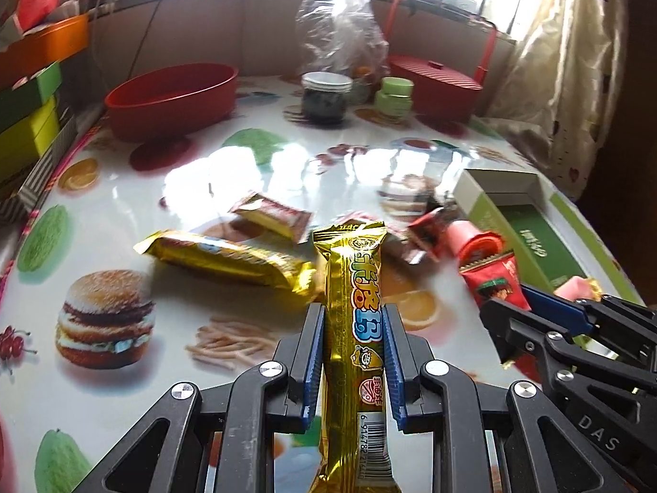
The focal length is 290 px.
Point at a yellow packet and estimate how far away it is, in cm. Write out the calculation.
Location: (218, 256)
Endpoints: (222, 277), (231, 241)
Span in the image = √((231 - 222)² + (277 - 241)²) = 37 px
Real span ≈ 2.5 cm
Depth = focal length · real span / span in the image = 290 · 2.5 / 37 = 19.6 cm
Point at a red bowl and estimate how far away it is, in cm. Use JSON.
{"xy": [180, 99], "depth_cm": 28.6}
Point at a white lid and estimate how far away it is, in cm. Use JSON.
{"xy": [321, 80], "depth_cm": 36.3}
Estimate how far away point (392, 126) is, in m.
0.42
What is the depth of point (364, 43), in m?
0.43
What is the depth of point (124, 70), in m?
0.40
